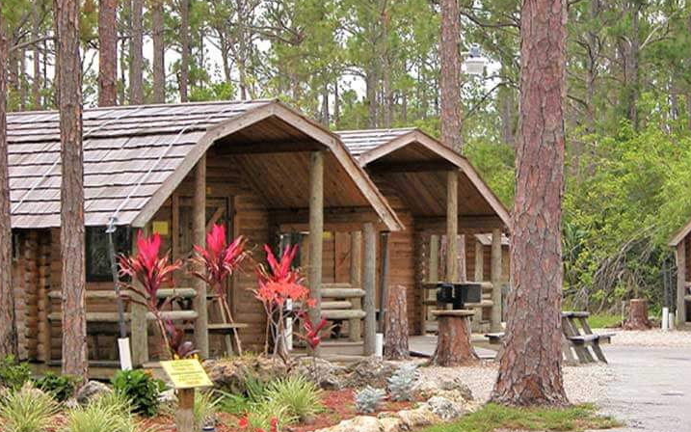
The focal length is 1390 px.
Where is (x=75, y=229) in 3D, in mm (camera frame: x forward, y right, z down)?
(14023, -2710, 140)

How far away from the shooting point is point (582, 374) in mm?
19075

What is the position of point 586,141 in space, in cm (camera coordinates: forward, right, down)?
(4072, 706, -219)

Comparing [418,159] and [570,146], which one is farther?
[570,146]

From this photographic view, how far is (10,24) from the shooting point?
2849 centimetres

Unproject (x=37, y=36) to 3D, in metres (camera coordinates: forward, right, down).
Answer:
(41.85, -9.25, -5.39)

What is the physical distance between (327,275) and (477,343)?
133 inches

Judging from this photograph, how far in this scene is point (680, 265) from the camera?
31.7 m

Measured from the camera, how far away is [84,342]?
46.1 feet

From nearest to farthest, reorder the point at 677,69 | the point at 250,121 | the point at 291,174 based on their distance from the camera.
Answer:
the point at 250,121 → the point at 291,174 → the point at 677,69

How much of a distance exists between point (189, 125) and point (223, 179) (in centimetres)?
354

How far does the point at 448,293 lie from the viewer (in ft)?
71.2

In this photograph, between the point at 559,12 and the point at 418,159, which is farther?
the point at 418,159

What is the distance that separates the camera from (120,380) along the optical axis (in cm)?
1282

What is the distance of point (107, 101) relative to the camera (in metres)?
25.0

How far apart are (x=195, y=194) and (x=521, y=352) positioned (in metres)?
4.97

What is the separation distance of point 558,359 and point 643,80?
28.7 metres

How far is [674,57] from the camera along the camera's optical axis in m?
39.6

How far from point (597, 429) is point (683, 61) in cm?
2972

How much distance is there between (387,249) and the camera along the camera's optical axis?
2256 centimetres

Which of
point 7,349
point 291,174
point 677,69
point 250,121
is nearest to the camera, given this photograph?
point 7,349

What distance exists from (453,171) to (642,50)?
61.4 ft

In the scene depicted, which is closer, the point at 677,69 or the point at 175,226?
the point at 175,226
